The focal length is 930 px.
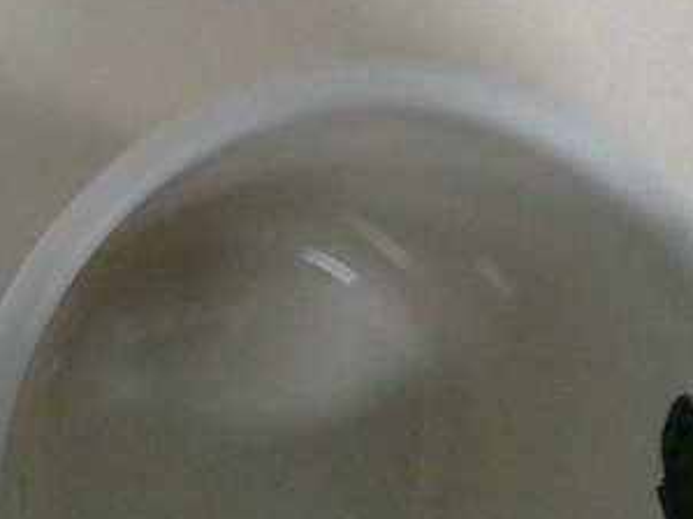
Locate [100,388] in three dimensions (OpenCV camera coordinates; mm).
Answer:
(-42, 22, 156)

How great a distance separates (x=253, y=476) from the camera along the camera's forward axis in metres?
0.162

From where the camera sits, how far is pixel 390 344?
16.9 cm

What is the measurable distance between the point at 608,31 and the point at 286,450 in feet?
0.359

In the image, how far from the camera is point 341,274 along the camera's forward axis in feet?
0.549

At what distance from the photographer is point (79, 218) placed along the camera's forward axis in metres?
0.095

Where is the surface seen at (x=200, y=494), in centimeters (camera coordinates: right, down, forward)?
(-2.5, 4.0, 15.9)

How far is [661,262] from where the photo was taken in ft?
0.391

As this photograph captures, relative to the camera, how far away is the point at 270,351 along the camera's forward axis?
165mm

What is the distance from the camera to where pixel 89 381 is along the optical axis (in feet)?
0.508

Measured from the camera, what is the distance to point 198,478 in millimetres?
159

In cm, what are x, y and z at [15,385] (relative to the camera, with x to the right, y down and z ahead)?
(-3.2, 1.2, 8.7)

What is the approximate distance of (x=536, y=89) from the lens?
7.59 inches
